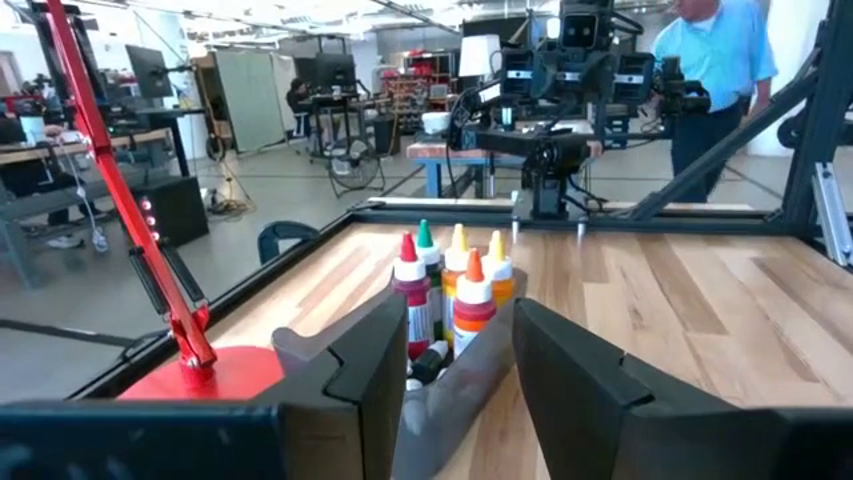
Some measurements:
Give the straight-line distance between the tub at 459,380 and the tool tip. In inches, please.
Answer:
8.3 in
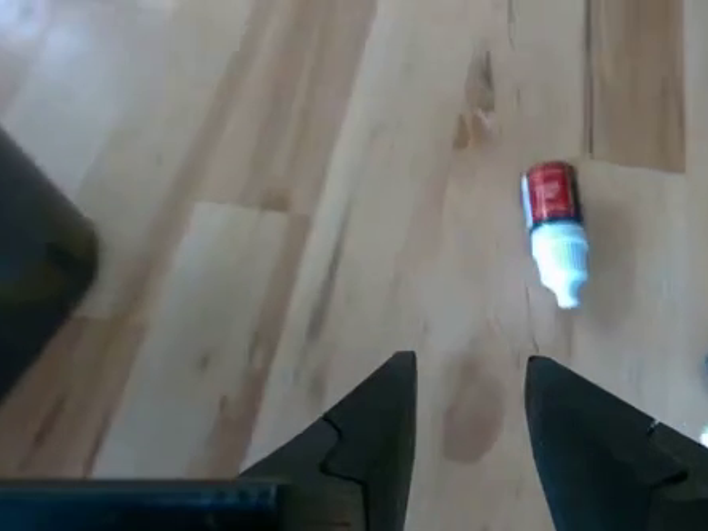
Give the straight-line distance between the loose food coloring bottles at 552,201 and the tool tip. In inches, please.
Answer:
3.4 in
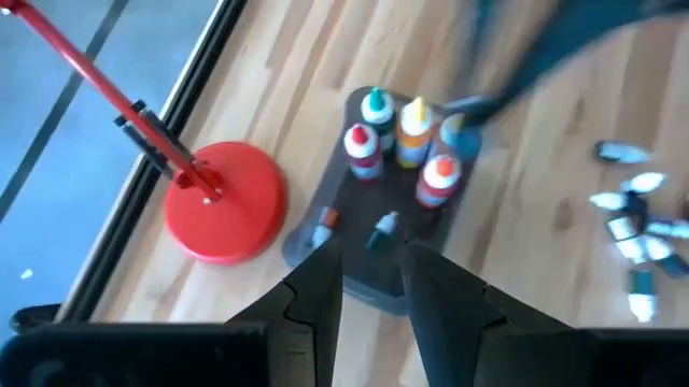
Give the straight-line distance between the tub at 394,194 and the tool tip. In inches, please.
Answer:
11.6 in
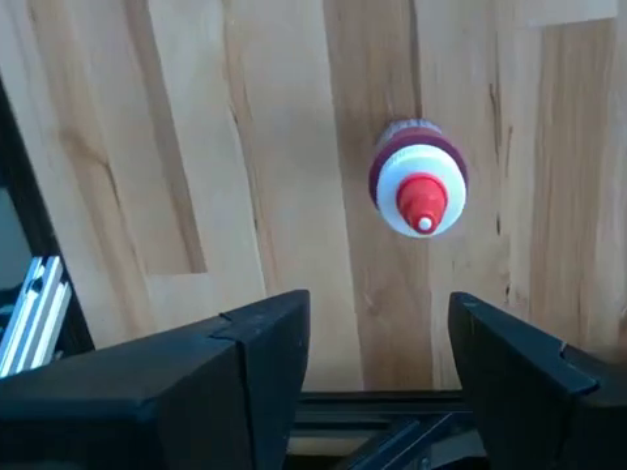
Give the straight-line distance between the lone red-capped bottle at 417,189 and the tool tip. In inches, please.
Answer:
1.5 in
